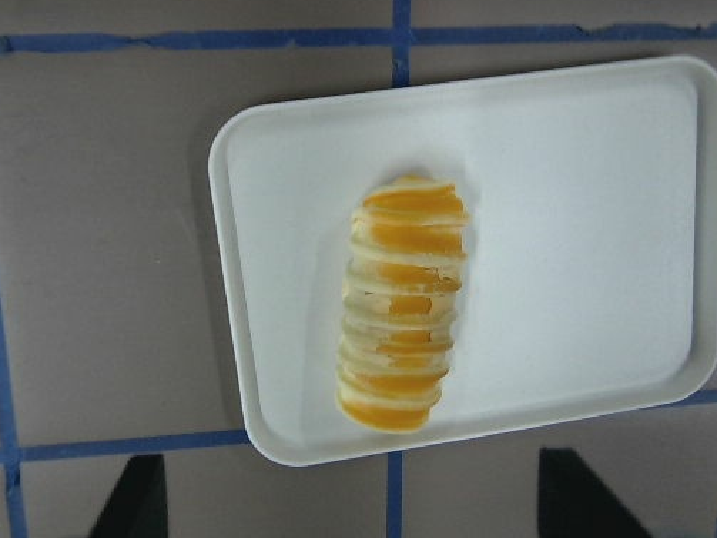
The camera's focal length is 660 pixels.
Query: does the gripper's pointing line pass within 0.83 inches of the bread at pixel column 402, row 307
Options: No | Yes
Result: No
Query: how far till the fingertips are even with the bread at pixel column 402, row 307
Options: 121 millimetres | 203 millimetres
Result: 203 millimetres
